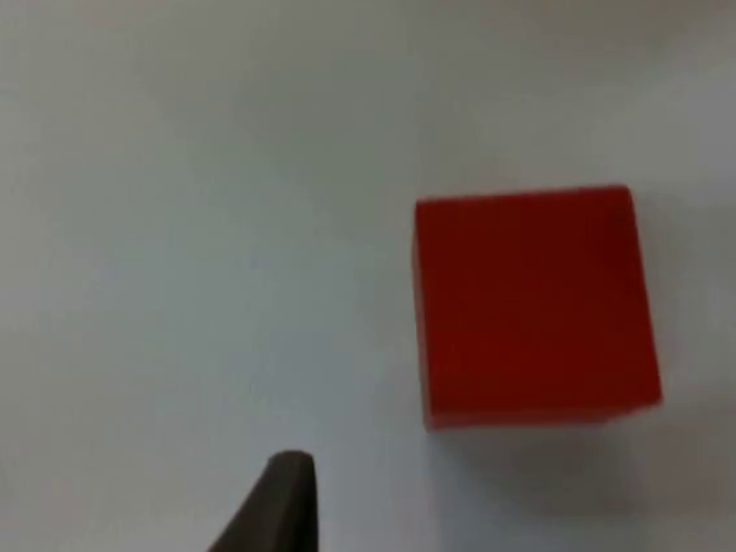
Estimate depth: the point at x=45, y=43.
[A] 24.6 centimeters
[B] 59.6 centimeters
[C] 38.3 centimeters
A
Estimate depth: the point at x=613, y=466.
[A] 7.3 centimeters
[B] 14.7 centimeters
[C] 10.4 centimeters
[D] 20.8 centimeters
D
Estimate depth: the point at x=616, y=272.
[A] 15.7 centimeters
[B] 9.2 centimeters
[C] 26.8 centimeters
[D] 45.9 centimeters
A
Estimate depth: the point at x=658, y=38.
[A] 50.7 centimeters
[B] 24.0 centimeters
B
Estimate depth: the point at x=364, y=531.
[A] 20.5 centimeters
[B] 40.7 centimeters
A
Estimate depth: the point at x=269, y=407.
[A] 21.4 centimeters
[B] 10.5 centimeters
A
